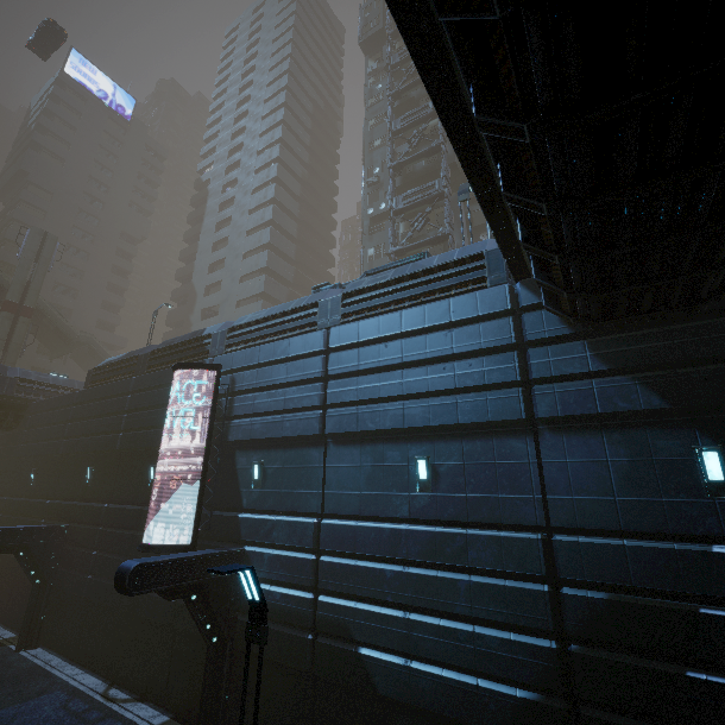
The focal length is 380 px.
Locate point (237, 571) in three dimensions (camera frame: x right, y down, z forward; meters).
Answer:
(-1.74, 2.88, 5.28)

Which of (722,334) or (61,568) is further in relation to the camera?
(61,568)

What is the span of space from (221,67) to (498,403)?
249ft

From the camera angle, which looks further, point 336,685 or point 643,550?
point 336,685

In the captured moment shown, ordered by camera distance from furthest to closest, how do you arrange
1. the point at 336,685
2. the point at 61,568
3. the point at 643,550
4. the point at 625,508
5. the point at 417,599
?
the point at 61,568
the point at 336,685
the point at 417,599
the point at 625,508
the point at 643,550

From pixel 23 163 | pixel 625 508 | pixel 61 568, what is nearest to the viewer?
pixel 625 508

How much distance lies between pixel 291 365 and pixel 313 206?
1612 inches

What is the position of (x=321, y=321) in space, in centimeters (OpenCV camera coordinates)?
(-148, -147, 1358)

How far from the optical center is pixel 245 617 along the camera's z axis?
11428mm

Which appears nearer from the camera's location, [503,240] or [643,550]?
[643,550]

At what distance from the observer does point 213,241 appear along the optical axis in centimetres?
4628

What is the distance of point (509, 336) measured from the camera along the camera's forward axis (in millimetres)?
9572

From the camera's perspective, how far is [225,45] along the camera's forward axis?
6287cm

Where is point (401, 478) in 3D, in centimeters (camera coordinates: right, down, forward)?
(102, 310, 1025)

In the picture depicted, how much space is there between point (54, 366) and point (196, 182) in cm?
3089

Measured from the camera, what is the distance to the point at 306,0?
5572 cm

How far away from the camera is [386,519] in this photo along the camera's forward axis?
34.0 ft

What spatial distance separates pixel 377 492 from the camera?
10485 millimetres

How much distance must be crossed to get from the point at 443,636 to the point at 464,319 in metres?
7.49

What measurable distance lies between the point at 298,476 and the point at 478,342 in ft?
22.3

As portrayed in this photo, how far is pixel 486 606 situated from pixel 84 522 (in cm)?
1823

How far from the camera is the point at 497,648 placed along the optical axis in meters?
7.93

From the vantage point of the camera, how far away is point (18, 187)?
50.0 metres
